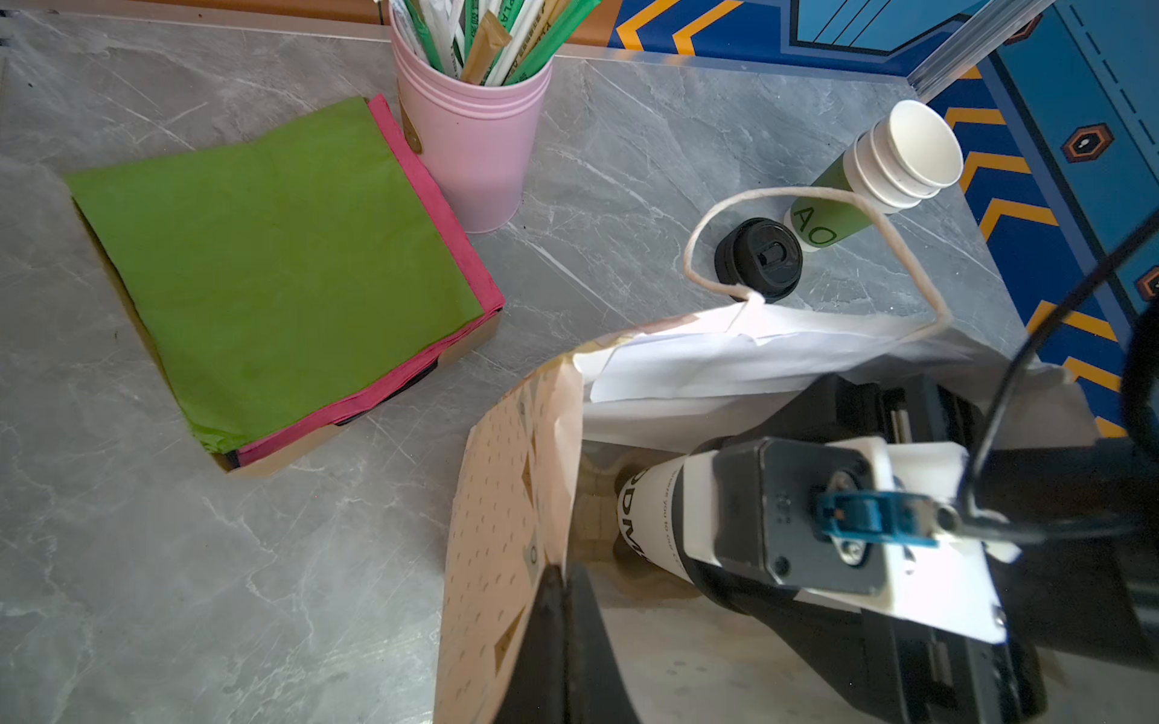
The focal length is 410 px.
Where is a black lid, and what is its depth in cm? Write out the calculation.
Pixel: (758, 252)
Endpoints: (722, 241), (800, 273)
Apparent size = √((800 − 722)² + (273 − 241)²) = 84 px
True size ≈ 8.8 cm
Distance from the camera = focal length × true size ÷ apparent size = 410 × 8.8 ÷ 84 = 43.0 cm
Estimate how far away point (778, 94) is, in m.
0.573
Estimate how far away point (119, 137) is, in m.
0.335
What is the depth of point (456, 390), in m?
0.352
